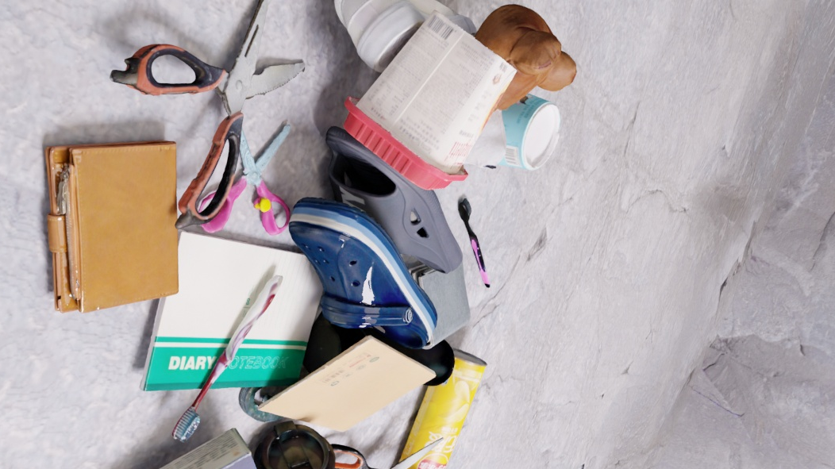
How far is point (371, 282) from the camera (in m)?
0.708
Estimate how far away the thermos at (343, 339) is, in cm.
89.9
